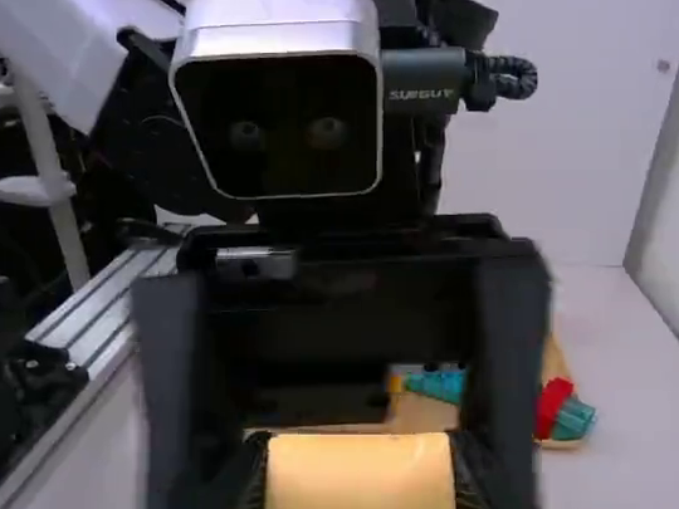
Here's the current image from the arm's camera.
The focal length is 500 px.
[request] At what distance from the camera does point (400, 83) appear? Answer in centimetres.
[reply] 10.8 cm.
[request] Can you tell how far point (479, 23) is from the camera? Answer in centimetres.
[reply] 17.9 cm.
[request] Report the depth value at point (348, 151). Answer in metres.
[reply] 0.117 m.
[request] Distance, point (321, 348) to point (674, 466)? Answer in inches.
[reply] 18.3 in.
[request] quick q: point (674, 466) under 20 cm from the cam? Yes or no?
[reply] No.
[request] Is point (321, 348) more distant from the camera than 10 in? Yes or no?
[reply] No.
